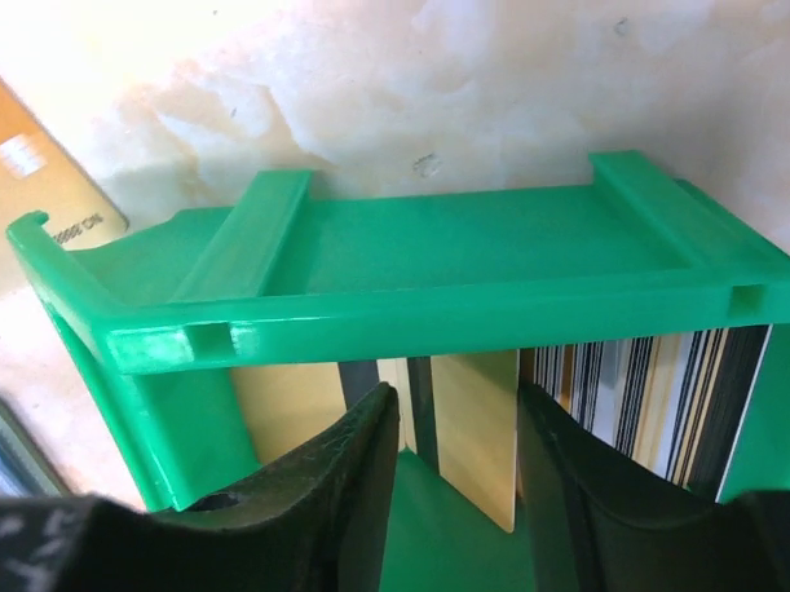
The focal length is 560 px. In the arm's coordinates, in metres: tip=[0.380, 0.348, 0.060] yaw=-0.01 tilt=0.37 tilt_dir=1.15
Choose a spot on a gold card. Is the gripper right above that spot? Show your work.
Gold card: at (4, 173)
Spot straight below the gripper: (456, 372)
Offset right in the picture ≈ -0.114 m
Offset up in the picture ≈ 0.050 m
Picture right, in the arm's axes = (cos(yaw), sin(yaw)) = (cos(-0.01), sin(-0.01)) = (1.000, -0.010)
Picture up, in the arm's axes = (-sin(yaw), cos(yaw)) = (0.010, 1.000)
Move = offset right × picture right + offset up × picture up = -0.114 × (1.000, -0.010) + 0.050 × (0.010, 1.000) = (-0.114, 0.051) m
New position = tip + move = (0.380, 0.348) + (-0.114, 0.051) = (0.266, 0.399) m
Distance to move = √((-0.114)² + 0.051²) = 0.125 m
Lined up (within 0.02 m)? 0.125 ≥ 0.02, so no
